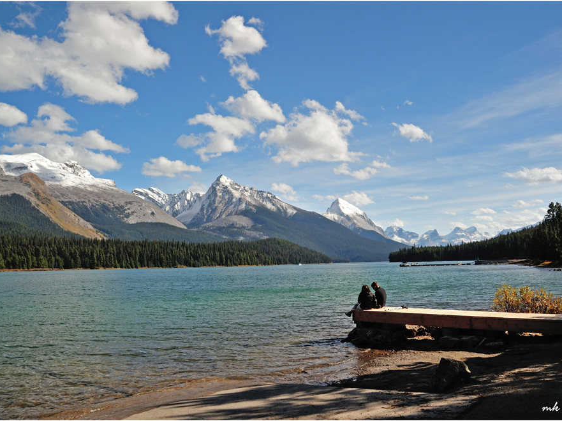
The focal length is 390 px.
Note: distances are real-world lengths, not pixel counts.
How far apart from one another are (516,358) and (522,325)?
3.10m

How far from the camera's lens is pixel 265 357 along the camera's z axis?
1875cm

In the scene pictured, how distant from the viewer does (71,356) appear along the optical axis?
20177 millimetres

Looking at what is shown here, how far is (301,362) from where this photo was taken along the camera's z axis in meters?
17.8

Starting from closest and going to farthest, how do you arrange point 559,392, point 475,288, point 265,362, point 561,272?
point 559,392 < point 265,362 < point 475,288 < point 561,272

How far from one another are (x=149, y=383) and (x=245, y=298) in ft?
113

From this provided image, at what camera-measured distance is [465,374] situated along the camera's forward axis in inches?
458

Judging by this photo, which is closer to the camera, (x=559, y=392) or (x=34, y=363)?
(x=559, y=392)

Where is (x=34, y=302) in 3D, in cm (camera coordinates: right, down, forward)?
(-3104, 1162, 4857)

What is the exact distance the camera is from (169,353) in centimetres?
2032

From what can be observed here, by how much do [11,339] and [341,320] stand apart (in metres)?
22.5

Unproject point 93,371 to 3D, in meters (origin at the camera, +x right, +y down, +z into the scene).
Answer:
(-8.36, 7.20, 17.18)

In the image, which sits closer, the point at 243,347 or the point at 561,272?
the point at 243,347

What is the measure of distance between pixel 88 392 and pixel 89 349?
26.5ft

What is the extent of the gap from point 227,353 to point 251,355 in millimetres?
1341

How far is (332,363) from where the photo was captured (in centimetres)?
1732

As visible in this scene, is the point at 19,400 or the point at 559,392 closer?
the point at 559,392

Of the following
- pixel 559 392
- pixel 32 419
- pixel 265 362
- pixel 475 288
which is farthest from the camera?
pixel 475 288

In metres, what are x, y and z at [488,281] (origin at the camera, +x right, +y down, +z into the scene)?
(33.85, 11.72, 63.50)

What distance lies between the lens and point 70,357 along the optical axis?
19.9 m

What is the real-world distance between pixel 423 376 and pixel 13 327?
3034cm

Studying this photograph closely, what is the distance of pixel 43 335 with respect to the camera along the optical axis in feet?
85.9

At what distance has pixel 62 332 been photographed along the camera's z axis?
27.2 metres
